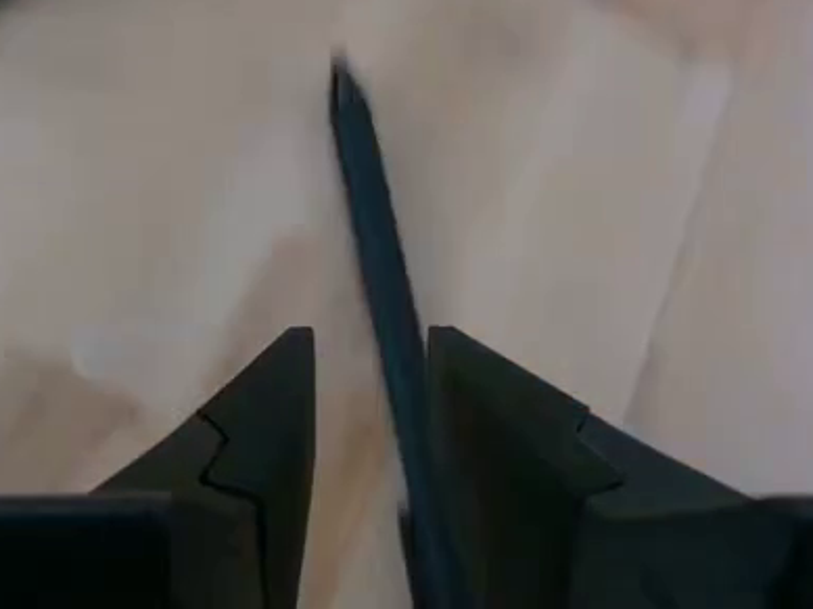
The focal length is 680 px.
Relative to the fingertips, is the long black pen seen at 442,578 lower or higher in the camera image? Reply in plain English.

In the camera image, the long black pen seen at 442,578 appears lower than the fingertips.

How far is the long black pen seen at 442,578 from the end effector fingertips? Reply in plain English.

The fingertips are 5.6 cm from the long black pen seen at 442,578.

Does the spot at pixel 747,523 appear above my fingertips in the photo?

No.

